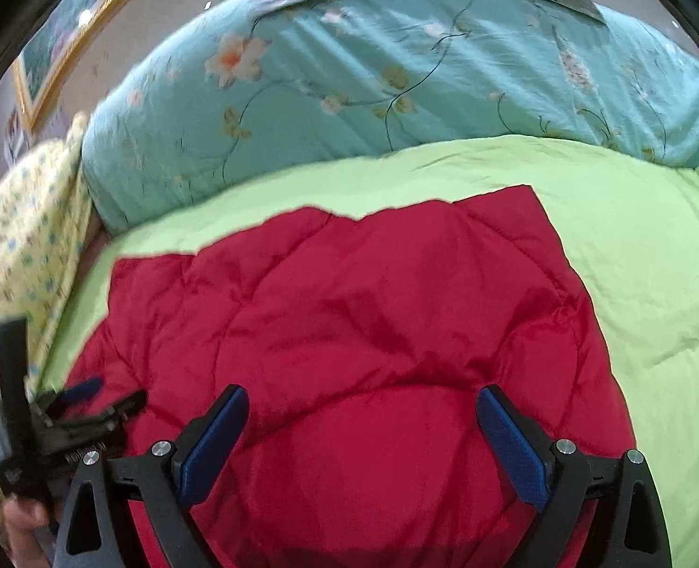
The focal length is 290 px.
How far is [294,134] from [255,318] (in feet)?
1.226

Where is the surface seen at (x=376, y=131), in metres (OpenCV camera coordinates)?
(0.039, -0.235, 0.397)

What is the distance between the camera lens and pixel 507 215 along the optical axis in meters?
0.150

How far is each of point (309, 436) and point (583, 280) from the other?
246 millimetres

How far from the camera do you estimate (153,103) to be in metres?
0.367

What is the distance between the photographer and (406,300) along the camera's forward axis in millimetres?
121

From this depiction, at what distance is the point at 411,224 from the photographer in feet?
0.497

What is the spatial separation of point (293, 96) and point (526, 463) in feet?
1.569

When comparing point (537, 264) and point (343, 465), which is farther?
point (537, 264)

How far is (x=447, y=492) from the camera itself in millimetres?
76

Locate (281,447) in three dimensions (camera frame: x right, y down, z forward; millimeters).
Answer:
(-27, 64, 98)

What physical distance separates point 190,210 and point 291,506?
573 millimetres

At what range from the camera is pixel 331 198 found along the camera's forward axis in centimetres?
38.0

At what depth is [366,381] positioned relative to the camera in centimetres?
10.7

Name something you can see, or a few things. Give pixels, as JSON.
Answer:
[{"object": "green sheet", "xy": [637, 265]}]

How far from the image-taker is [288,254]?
0.180m

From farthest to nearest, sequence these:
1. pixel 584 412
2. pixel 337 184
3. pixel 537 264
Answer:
1. pixel 337 184
2. pixel 537 264
3. pixel 584 412
